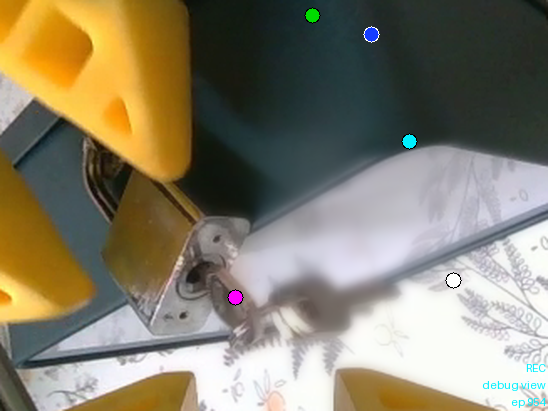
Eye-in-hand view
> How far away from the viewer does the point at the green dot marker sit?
0.123 meters
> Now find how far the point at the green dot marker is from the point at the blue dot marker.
0.012 meters
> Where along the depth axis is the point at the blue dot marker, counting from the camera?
0.118 meters
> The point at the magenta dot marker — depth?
0.136 meters
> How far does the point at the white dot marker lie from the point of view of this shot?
0.241 meters
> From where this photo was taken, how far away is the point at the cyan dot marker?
0.115 meters
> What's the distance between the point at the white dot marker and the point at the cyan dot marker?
0.138 meters
